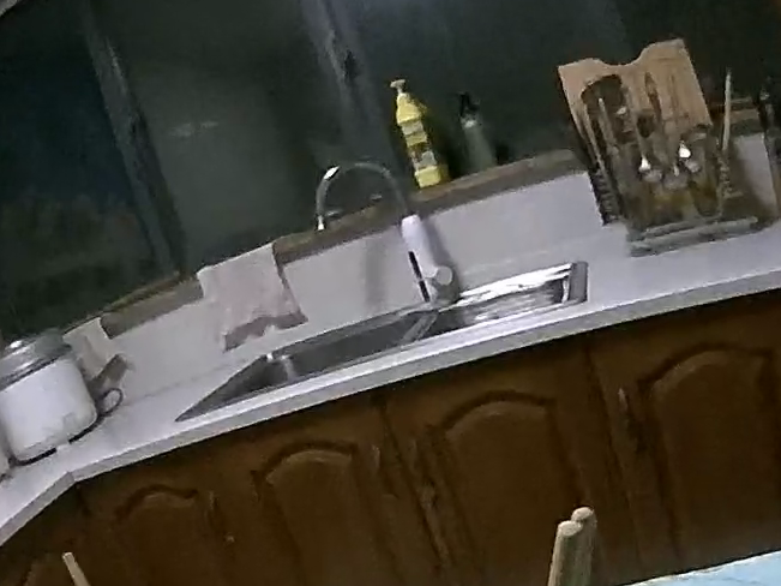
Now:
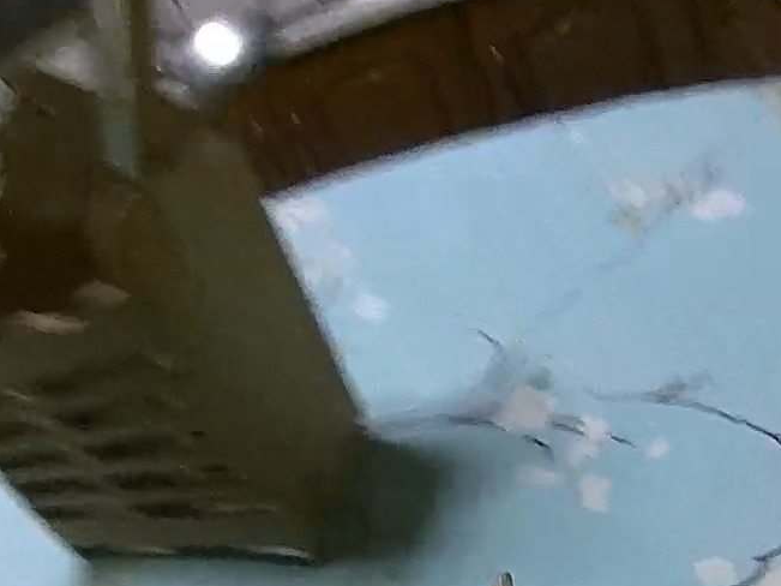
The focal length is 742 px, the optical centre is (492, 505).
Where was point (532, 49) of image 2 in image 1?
[654, 391]
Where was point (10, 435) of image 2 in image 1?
out of view
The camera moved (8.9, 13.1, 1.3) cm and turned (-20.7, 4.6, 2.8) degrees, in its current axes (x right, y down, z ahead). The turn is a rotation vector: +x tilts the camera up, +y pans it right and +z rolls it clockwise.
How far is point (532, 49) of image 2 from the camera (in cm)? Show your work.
Same point in image 1: (654, 391)
Lens distortion: too large to triangulate
Depth by eye ≈ 101.2 cm
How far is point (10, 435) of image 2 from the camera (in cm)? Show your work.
Same point in image 1: out of view, so can't triangulate
Depth by eye ≈ 23.8 cm
